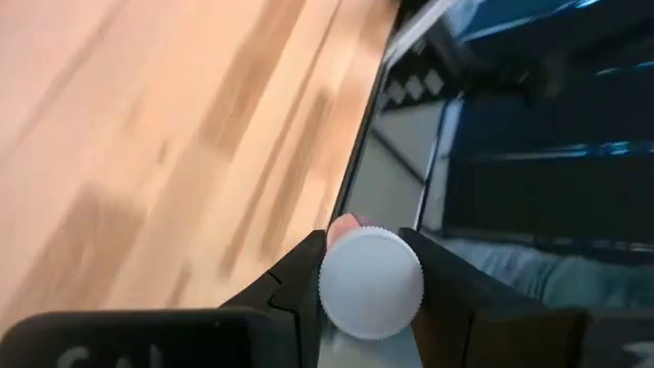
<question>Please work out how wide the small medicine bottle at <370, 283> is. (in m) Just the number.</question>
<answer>0.025</answer>
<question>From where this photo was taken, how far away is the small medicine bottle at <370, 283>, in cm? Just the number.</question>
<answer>7.8</answer>
